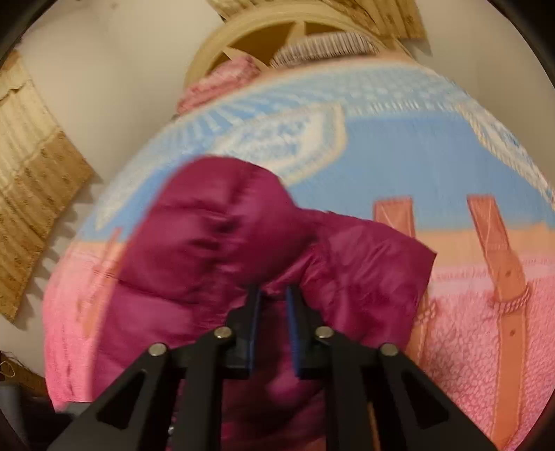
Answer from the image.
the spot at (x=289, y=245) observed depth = 12cm.
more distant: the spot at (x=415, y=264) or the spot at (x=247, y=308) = The spot at (x=415, y=264).
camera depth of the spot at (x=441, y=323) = 11cm.
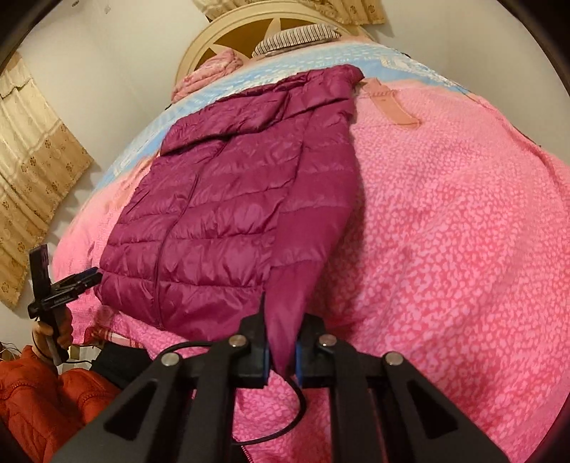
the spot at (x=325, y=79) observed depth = 29cm.
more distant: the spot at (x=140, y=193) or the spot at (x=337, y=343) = The spot at (x=140, y=193).
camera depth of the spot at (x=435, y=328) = 10cm.
